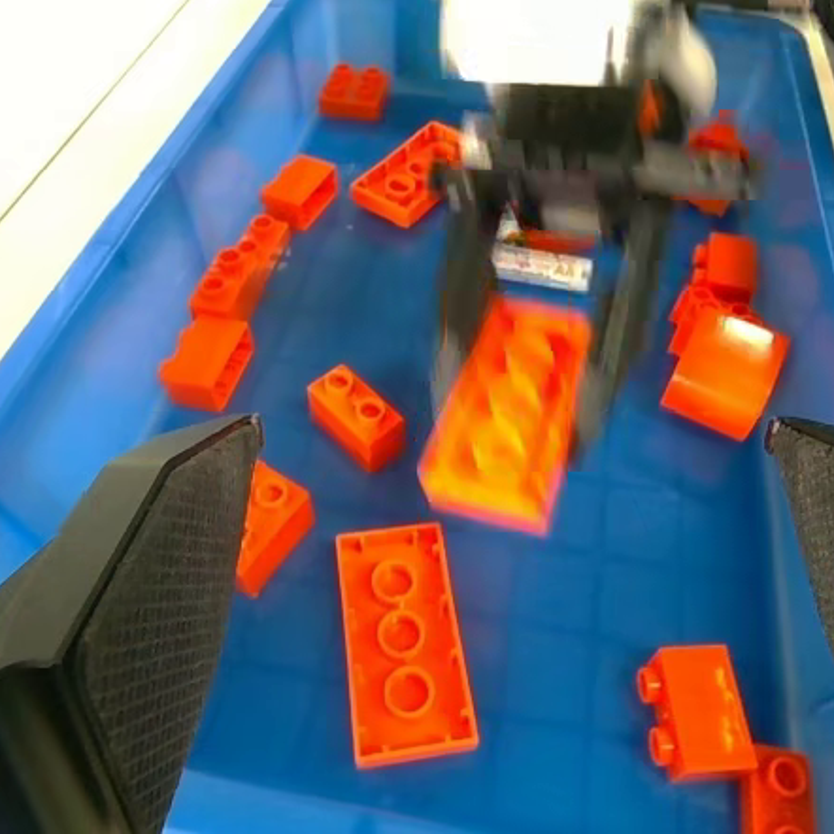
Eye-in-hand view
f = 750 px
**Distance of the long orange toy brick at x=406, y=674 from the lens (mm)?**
Looks like 188 millimeters.

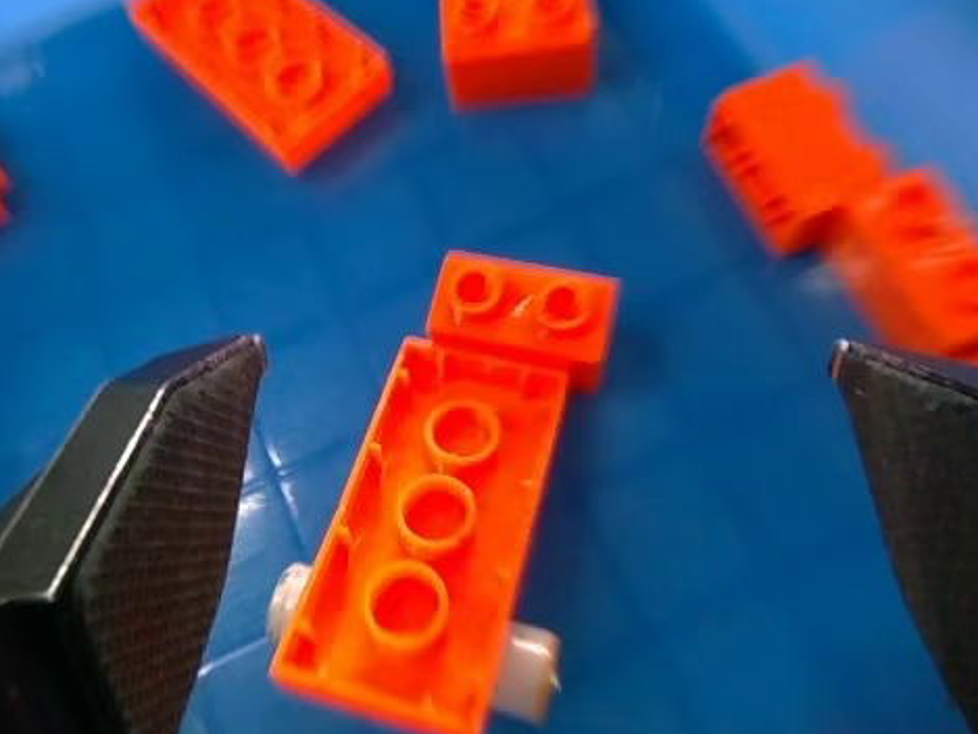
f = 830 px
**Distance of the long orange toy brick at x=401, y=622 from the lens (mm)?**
Looks like 134 millimeters.

